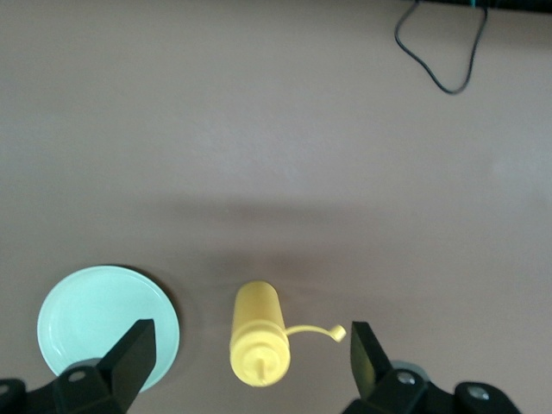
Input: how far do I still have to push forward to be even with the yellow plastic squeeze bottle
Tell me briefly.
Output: Approximately 16.3 cm.
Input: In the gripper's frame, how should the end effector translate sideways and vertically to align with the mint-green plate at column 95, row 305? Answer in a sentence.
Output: Go 25.5 cm left and 12.1 cm down.
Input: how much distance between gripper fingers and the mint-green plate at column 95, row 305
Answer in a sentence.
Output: The mint-green plate is 42.2 cm away.
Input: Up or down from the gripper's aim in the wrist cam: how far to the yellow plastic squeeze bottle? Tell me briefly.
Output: Looks like 9.8 cm down.
